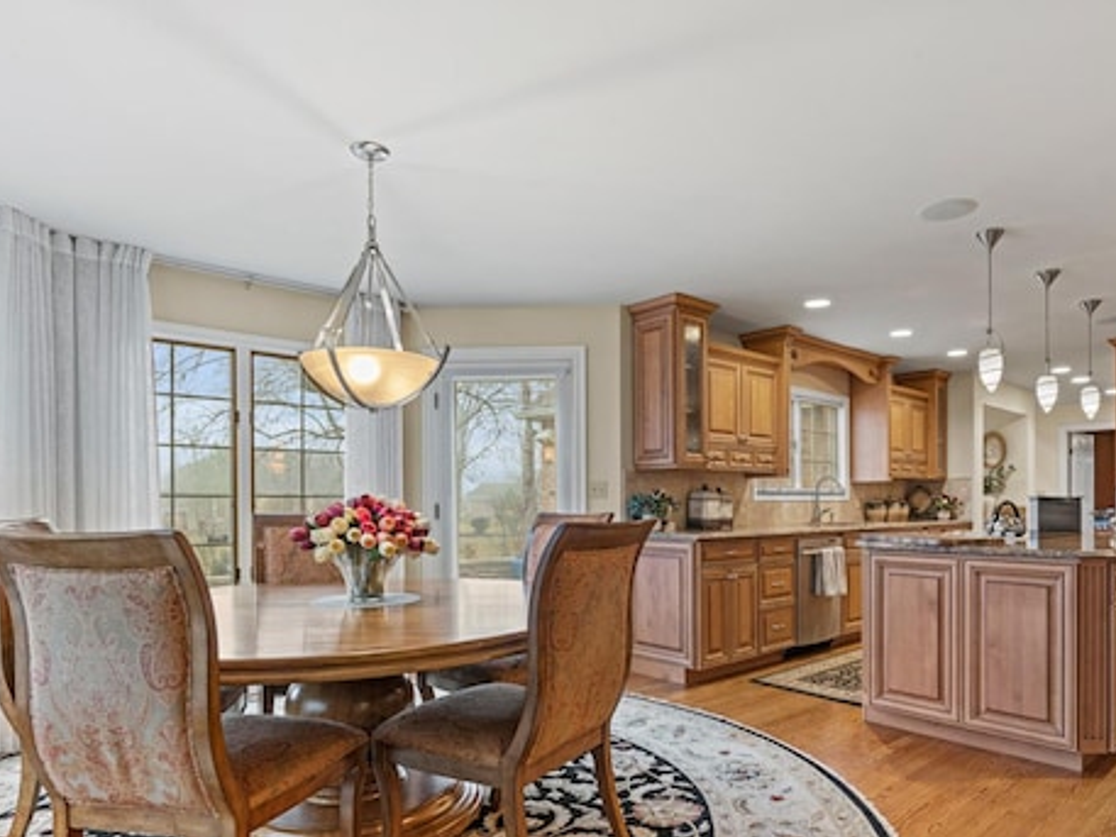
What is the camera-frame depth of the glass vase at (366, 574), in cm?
265.4
